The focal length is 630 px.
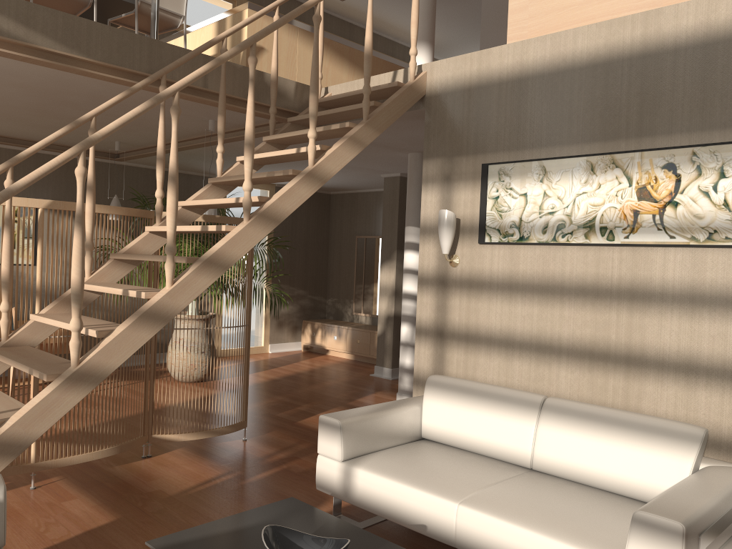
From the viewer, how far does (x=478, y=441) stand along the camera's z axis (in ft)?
10.8

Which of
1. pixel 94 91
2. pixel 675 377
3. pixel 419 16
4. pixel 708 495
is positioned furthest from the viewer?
pixel 419 16

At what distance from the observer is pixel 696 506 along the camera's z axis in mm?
2181

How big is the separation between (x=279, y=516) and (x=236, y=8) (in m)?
4.72

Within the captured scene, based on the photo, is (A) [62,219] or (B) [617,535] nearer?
(B) [617,535]

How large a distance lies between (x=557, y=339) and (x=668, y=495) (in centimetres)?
133

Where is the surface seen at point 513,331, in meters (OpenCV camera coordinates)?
(0.87, 0.33, 3.73)

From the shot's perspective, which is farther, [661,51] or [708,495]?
[661,51]

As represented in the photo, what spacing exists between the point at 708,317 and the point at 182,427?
3.80m

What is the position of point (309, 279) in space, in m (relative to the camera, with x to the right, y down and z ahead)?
(-0.84, 0.08, 9.54)

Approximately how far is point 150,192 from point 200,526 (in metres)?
5.86

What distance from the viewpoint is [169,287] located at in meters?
2.96

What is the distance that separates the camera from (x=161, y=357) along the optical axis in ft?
25.8

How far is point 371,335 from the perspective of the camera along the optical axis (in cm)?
834

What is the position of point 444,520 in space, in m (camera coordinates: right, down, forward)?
(0.33, 1.04, 2.68)

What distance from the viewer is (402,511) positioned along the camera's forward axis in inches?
112

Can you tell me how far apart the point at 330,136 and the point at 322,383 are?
3.53 meters

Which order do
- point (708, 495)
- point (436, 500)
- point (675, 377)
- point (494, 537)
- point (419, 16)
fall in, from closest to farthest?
1. point (708, 495)
2. point (494, 537)
3. point (436, 500)
4. point (675, 377)
5. point (419, 16)

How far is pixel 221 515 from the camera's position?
3339 millimetres

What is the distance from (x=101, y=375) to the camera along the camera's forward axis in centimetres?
273

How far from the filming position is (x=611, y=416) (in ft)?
9.45

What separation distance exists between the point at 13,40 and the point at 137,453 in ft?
8.70

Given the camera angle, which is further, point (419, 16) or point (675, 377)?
point (419, 16)
